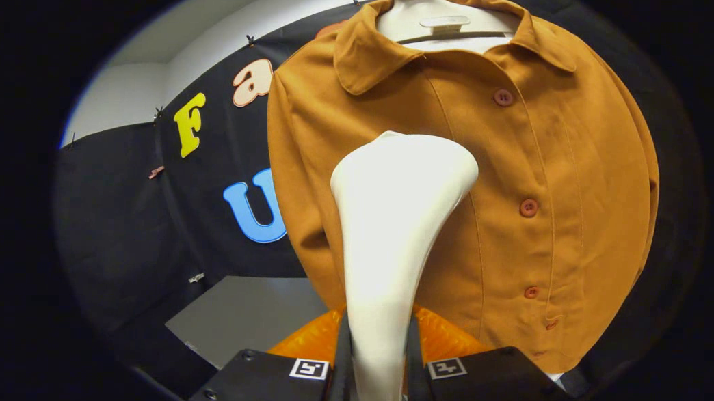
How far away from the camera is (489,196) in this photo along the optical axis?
0.155 metres

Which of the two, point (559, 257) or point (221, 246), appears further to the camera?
point (221, 246)

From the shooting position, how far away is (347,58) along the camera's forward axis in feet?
0.519

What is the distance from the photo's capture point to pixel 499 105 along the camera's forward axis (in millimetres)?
133

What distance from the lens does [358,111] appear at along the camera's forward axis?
17.6 centimetres

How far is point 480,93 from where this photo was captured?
0.446 ft

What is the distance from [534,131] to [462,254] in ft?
0.447

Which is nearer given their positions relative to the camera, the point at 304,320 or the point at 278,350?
the point at 278,350

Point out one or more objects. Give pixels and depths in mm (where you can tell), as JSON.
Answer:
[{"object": "hanger", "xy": [441, 18]}, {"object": "jacket", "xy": [540, 182], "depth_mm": 135}, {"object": "booth wall", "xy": [143, 229]}, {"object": "garment steamer", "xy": [393, 229]}, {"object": "table", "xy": [246, 311], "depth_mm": 373}]

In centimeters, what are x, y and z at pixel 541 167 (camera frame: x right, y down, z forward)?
(14.6, -3.3, 13.3)

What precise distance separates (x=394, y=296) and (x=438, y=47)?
207mm

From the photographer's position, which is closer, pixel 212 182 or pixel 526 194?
pixel 526 194

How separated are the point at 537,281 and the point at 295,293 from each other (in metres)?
0.410

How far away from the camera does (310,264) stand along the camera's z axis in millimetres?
215

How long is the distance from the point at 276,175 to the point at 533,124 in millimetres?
244

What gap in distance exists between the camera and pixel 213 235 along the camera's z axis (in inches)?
37.71

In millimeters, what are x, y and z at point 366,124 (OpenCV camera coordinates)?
(7, -72, 176)

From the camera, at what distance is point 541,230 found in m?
0.140
